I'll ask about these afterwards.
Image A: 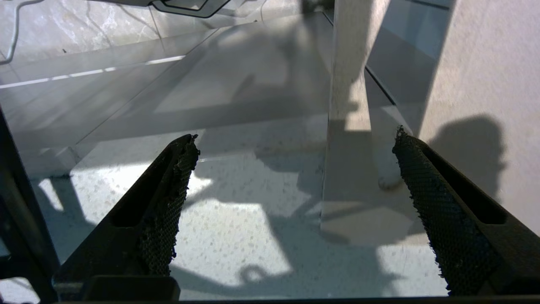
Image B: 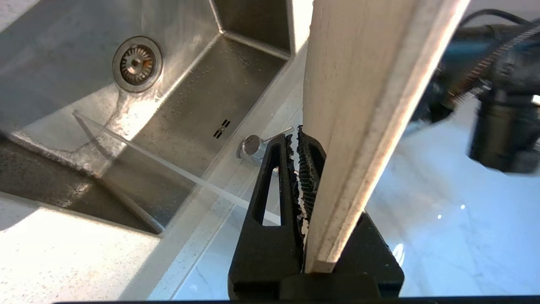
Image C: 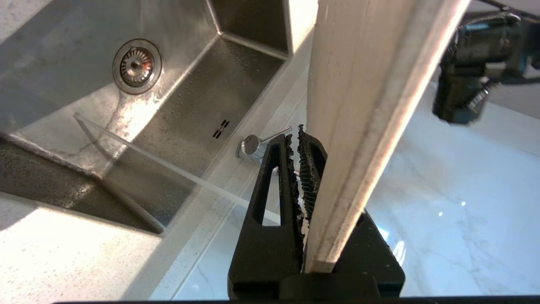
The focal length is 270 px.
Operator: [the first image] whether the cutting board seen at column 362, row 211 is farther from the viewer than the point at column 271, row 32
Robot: no
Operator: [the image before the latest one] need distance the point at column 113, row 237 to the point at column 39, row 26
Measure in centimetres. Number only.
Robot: 33
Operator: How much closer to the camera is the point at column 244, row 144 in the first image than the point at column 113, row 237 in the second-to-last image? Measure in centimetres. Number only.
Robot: 22
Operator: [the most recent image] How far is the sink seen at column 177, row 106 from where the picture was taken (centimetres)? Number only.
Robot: 65
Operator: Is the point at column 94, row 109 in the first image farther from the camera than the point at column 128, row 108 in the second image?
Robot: no
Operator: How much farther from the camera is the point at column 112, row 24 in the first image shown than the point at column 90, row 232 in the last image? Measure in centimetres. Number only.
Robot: 47
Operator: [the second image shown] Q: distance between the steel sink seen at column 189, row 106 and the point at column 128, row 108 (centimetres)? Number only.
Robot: 13
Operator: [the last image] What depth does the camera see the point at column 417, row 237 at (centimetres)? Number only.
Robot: 57
